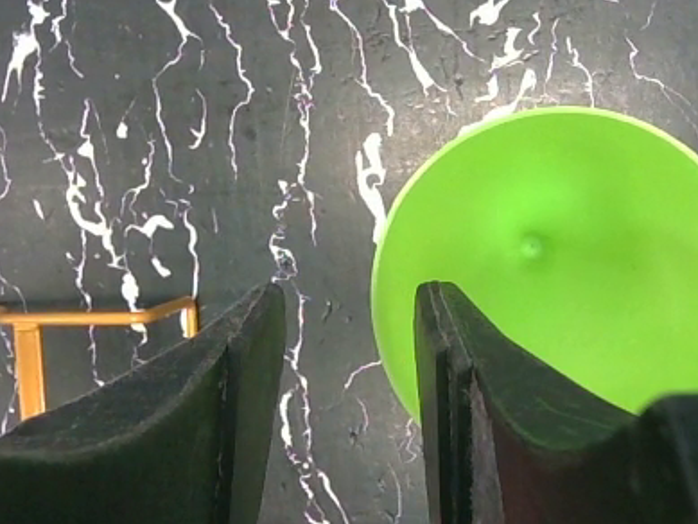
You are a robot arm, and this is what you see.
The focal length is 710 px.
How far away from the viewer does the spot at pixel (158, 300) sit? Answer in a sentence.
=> Seen from the camera, the spot at pixel (158, 300) lies at a depth of 34.9 centimetres.
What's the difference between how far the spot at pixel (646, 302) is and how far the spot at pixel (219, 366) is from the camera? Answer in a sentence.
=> The difference in camera distance, the spot at pixel (646, 302) minus the spot at pixel (219, 366), is 8.2 centimetres.
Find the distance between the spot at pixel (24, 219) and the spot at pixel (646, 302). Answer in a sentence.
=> distance from the spot at pixel (24, 219) to the spot at pixel (646, 302) is roughly 29.9 centimetres
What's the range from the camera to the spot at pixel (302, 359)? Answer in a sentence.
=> From the viewpoint of this photo, the spot at pixel (302, 359) is 33.9 centimetres away.
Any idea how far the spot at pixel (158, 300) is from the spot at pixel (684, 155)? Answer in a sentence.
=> From the spot at pixel (158, 300) to the spot at pixel (684, 155) it is 26.6 centimetres.
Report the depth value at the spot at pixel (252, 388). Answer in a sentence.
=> The spot at pixel (252, 388) lies at roughly 11.8 centimetres from the camera.
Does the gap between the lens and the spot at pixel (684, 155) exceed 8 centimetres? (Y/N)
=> Y
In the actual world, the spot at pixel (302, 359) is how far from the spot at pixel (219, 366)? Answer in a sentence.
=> The direct distance between the spot at pixel (302, 359) and the spot at pixel (219, 366) works out to 24.4 centimetres.
